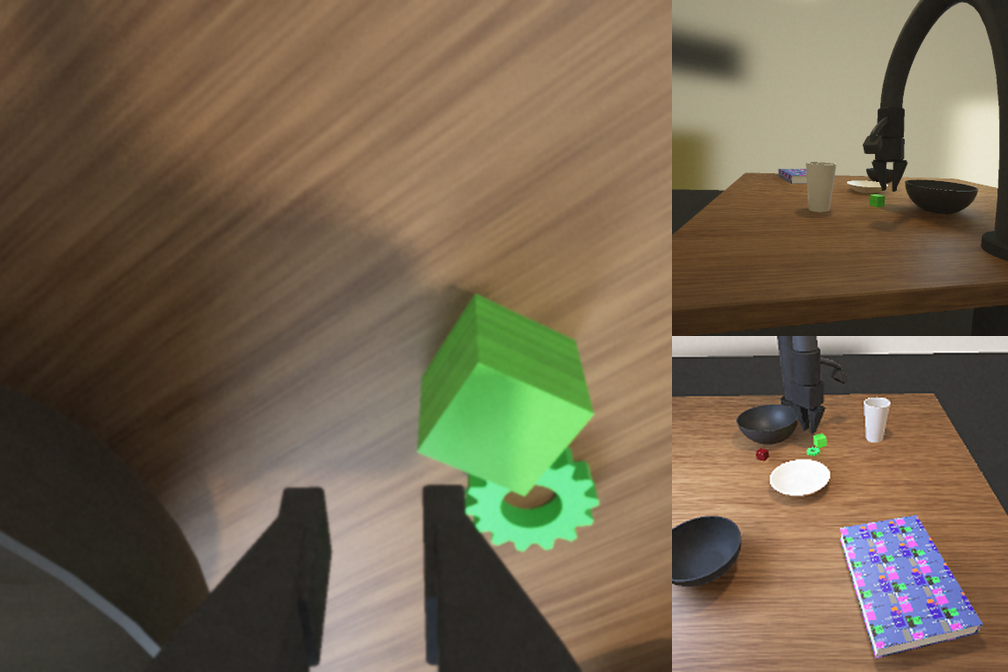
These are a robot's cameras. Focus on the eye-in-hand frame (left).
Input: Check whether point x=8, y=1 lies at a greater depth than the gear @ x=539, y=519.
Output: No
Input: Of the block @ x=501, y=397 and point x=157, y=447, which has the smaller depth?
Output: Going with the block @ x=501, y=397.
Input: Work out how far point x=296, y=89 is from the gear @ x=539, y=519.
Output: About 127 millimetres.
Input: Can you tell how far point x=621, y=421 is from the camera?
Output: 178 millimetres, roughly.
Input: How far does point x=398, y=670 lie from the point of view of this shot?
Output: It's about 248 millimetres away.
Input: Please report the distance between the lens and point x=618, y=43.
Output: That's 131 millimetres.
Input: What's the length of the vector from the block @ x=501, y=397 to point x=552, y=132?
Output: Estimated: 54 millimetres.
